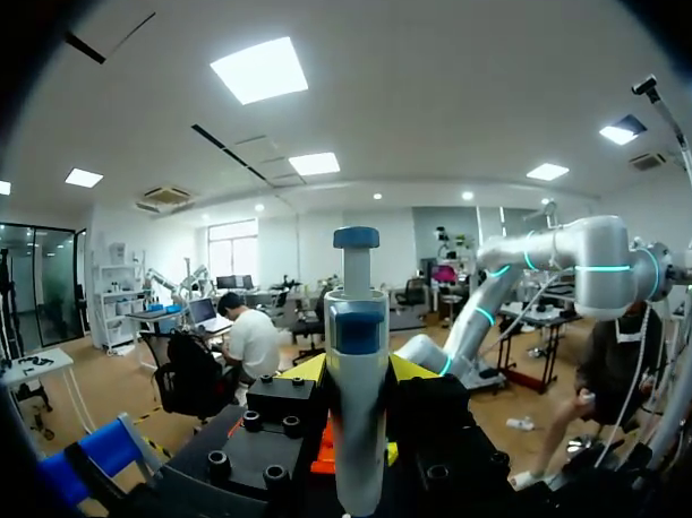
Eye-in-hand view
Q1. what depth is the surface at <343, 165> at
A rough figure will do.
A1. That's 128 in.

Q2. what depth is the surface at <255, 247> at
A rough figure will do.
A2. That's 213 in.

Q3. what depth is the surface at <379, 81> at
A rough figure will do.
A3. That's 60 in.

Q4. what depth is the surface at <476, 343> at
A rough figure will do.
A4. That's 21 in.

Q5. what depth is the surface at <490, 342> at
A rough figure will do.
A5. That's 117 in.

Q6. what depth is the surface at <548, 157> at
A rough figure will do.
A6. That's 91 in.

